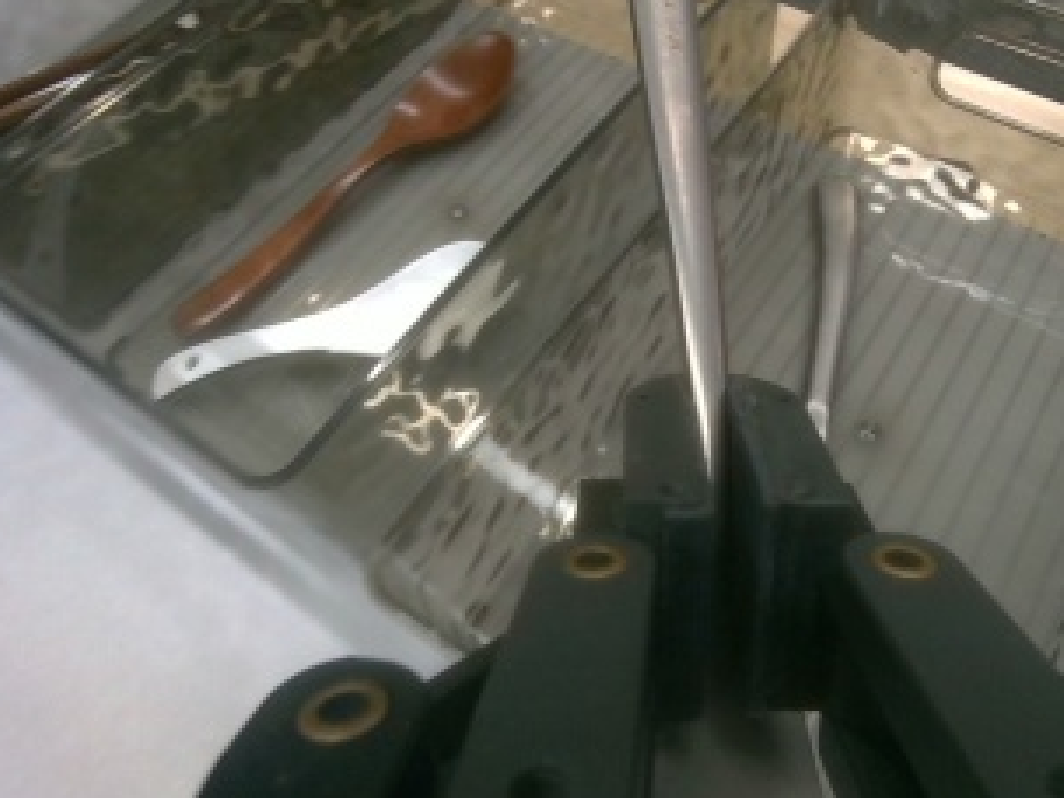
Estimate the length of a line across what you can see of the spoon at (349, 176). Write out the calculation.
True span: about 16.9 cm
Endpoints: (182, 305), (512, 51)
Apparent span = sqrt((512 - 182)^2 + (305 - 51)^2) = 416 px
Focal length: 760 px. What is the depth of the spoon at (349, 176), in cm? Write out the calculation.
Distance = focal length * true span / apparent span = 760 * 16.9 / 416 = 30.9 cm
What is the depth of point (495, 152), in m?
0.33
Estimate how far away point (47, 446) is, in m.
0.27
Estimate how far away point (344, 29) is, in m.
0.33
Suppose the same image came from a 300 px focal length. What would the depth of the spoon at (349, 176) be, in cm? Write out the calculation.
Distance = focal length * true span / apparent span = 300 * 16.9 / 416 = 12.2 cm
